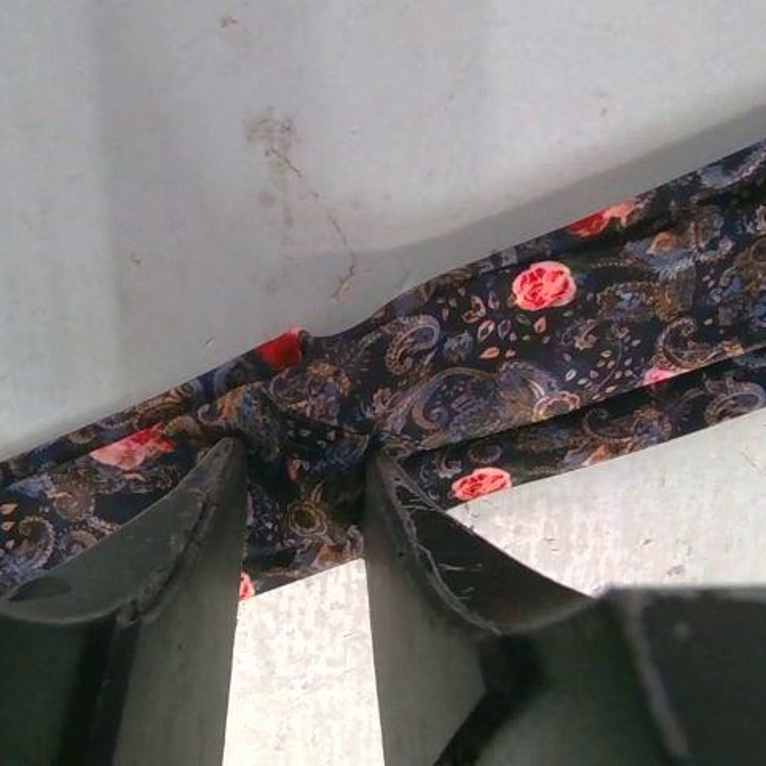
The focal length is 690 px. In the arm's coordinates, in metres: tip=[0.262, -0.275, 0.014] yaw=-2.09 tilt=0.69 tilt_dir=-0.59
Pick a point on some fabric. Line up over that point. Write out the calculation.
Fabric: pixel (752, 283)
Where the gripper would land: (296, 465)
Gap right in the image ~ 0.094 m
Gap up in the image ~ 0.040 m
Image right, in the arm's axes = (cos(yaw), sin(yaw)) = (cos(-2.09), sin(-2.09)) = (-0.496, -0.868)
Image up, in the arm's axes = (-sin(yaw), cos(yaw)) = (0.868, -0.496)
Move = gap right * image right + gap up * image up = 0.094 * (-0.496, -0.868) + 0.040 * (0.868, -0.496) = (-0.012, -0.101) m
New position = tip + move = (0.262, -0.275) + (-0.012, -0.101) = (0.250, -0.376) m
Length of the move = sqrt((-0.012)**2 + (-0.101)**2) = 0.102 m
Lined up to begin with (within 0.02 m)? 0.102 >= 0.02, so no
